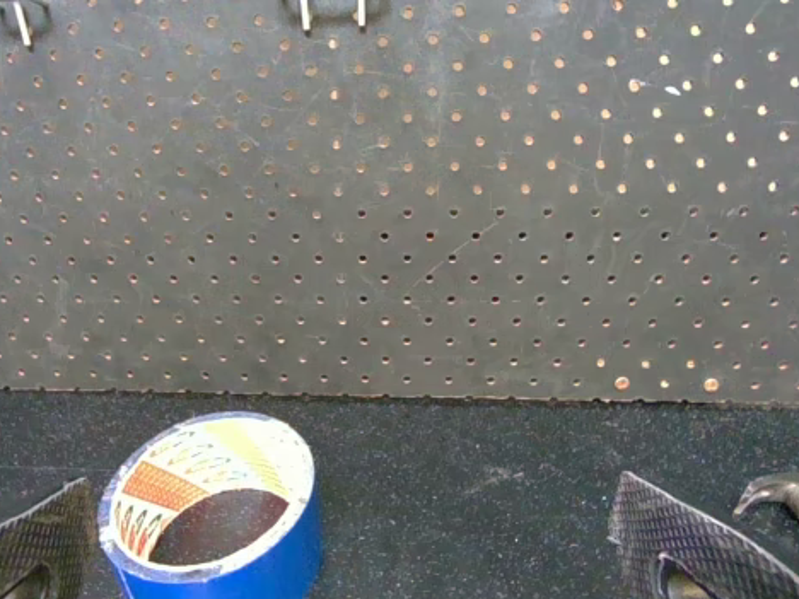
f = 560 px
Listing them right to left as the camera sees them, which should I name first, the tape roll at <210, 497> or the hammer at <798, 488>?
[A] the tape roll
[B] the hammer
[B] the hammer

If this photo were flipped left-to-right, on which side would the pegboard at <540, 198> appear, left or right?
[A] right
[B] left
[B] left

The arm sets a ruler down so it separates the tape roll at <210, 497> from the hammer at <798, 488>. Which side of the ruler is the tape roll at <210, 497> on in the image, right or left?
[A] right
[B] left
[B] left

